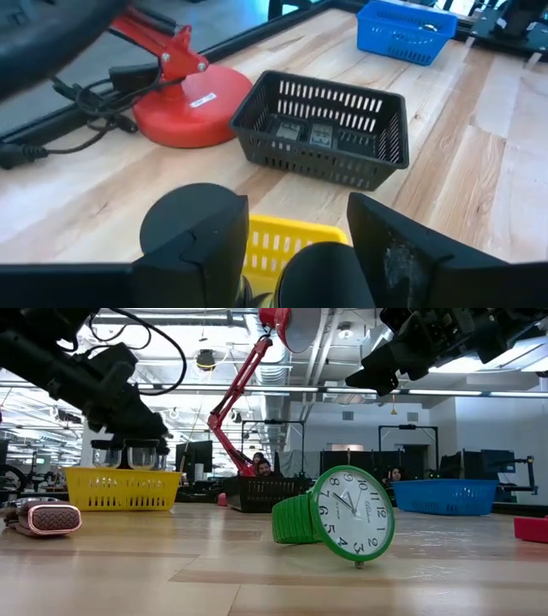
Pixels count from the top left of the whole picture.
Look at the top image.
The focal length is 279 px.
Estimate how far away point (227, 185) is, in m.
0.266
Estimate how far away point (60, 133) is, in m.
0.301
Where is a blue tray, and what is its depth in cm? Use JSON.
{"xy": [407, 31], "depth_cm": 44.3}
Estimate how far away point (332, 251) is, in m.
0.107
